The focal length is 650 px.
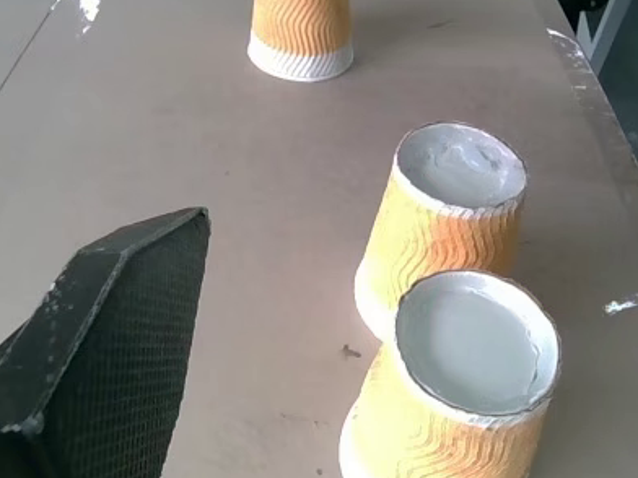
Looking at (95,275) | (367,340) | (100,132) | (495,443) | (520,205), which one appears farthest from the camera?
(100,132)

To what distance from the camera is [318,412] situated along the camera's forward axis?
0.889 feet

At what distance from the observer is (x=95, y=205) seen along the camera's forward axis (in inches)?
13.62

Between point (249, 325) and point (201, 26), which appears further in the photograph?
point (201, 26)

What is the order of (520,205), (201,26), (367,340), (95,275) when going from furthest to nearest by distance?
1. (201,26)
2. (367,340)
3. (520,205)
4. (95,275)

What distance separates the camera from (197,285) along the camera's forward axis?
9.9 centimetres

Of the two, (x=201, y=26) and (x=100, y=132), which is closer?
(x=100, y=132)

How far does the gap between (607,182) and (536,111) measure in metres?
0.075

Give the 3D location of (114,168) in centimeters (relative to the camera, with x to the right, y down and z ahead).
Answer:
(-11.3, -4.0, 36.4)

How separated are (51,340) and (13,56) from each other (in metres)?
0.429

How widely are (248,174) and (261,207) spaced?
0.087 ft

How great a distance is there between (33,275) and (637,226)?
1.020 ft

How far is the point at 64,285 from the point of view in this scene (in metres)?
0.072

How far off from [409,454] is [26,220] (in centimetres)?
23.5

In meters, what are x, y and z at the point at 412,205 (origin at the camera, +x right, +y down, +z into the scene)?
(0.036, -0.013, 0.244)

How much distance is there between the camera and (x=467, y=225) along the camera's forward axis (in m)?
0.238

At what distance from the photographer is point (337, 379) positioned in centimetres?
28.1

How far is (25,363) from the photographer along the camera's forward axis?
6.4 centimetres

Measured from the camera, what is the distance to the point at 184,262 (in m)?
0.092

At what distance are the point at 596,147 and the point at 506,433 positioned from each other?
0.839 feet

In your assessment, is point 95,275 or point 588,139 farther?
point 588,139

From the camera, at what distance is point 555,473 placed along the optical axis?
9.95 inches

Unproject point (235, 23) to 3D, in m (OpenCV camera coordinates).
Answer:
(-0.061, -0.157, 0.463)
